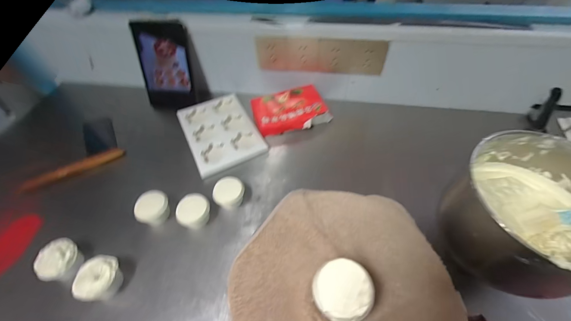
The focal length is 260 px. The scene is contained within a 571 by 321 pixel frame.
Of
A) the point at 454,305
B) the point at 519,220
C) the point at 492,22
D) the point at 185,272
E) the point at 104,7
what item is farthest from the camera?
the point at 104,7

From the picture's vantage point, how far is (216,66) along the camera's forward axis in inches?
29.76

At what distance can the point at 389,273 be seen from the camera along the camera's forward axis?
37.0 centimetres

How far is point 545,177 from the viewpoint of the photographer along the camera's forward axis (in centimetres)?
45.0

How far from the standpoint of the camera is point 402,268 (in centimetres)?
37.2

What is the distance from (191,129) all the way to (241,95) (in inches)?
6.88

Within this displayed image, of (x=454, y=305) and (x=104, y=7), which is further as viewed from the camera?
(x=104, y=7)

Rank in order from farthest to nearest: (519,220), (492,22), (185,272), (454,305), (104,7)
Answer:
(104,7) → (492,22) → (185,272) → (519,220) → (454,305)

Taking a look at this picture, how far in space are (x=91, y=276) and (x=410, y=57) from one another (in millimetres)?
835

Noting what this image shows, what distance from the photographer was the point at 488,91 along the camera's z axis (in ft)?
2.429

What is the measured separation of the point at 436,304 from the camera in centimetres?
33.8

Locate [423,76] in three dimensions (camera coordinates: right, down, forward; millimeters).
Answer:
(375, -229, 711)

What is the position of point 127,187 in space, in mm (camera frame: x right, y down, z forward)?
(-512, 87, 847)

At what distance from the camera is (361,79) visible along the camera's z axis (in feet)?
2.419

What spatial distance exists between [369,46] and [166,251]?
0.665 metres

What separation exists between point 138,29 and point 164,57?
8.6 cm

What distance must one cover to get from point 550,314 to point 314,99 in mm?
639

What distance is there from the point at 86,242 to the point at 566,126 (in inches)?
47.75

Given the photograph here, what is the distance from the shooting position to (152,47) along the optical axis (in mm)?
682

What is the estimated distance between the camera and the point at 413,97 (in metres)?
0.753

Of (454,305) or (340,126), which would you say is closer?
(454,305)

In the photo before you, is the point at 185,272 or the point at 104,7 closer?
the point at 185,272

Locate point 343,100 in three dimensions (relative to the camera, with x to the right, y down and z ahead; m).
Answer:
(0.175, -0.180, 0.792)
